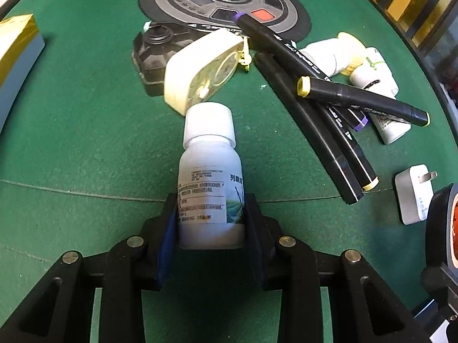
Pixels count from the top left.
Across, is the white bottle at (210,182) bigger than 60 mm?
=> No.
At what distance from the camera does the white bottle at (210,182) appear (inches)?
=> Depth: 4.0 in.
